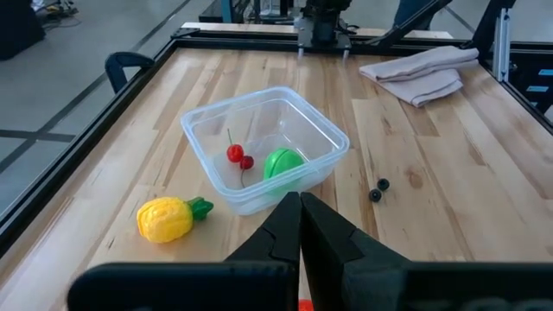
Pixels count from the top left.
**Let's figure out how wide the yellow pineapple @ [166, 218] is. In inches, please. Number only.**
1.8

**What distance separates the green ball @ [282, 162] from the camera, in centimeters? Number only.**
33.8

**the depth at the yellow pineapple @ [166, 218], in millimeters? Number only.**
289

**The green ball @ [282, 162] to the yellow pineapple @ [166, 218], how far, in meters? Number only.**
0.143

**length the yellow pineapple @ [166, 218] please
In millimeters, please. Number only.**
72

